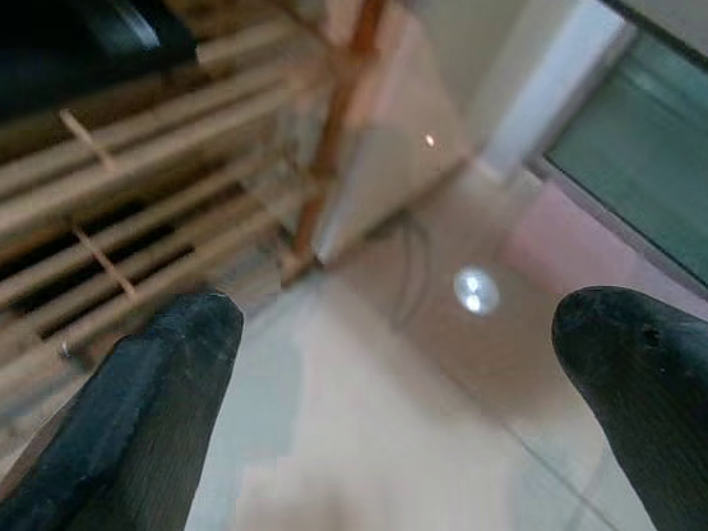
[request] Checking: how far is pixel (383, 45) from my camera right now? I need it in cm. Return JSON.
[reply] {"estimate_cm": 53.1}
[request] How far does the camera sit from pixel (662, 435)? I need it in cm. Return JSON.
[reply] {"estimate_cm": 7.3}
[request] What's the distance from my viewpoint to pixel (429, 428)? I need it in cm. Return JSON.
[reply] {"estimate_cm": 80.1}
